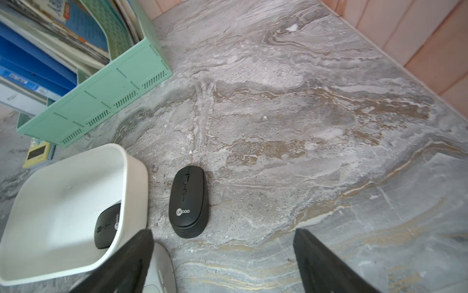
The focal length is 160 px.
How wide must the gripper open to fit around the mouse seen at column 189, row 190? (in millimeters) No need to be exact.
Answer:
My estimate is 60 millimeters.
